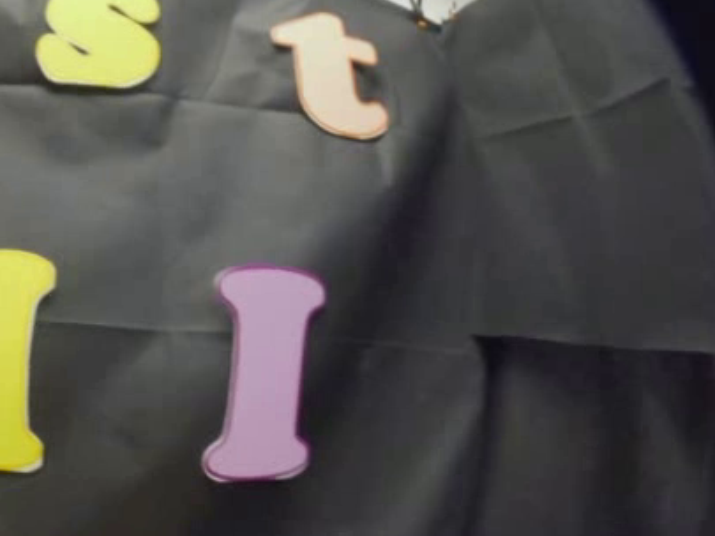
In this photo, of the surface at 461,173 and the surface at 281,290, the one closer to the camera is the surface at 281,290.
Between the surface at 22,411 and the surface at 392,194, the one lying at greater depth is the surface at 392,194.
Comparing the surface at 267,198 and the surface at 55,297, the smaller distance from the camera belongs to the surface at 55,297.
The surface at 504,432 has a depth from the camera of 983 millimeters.
